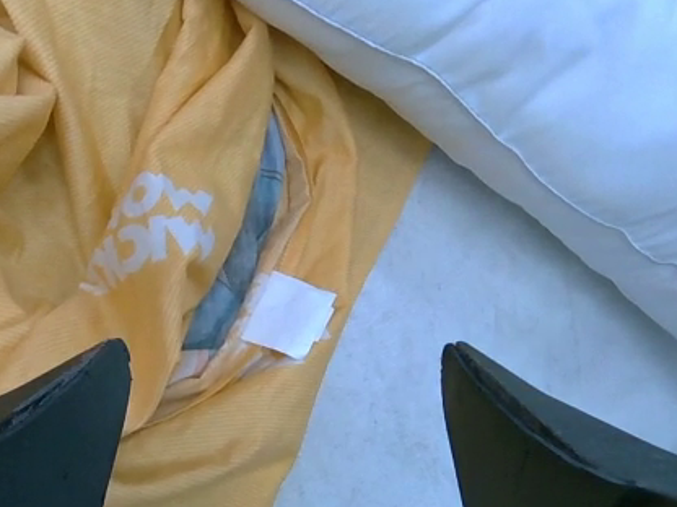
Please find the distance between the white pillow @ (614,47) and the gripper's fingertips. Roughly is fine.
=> about 306 mm
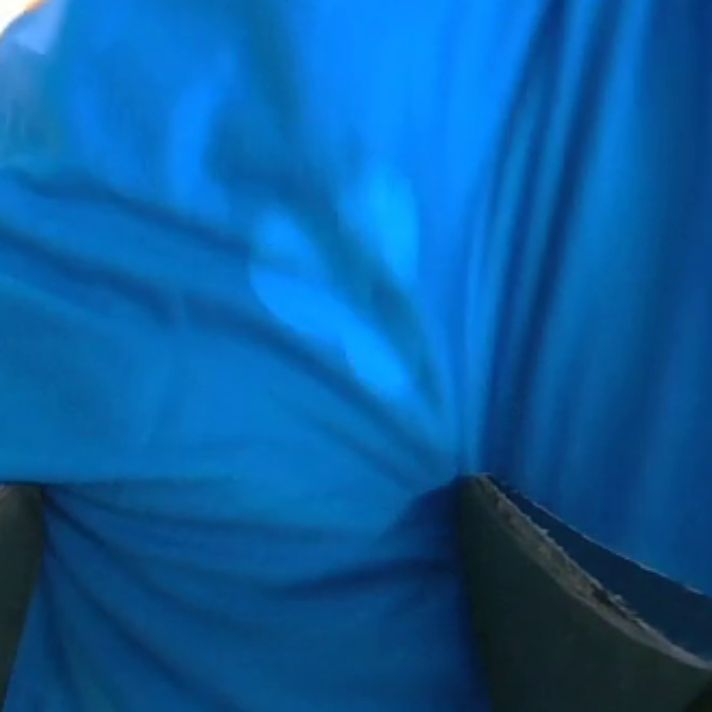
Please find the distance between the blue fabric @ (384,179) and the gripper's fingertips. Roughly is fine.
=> about 59 mm
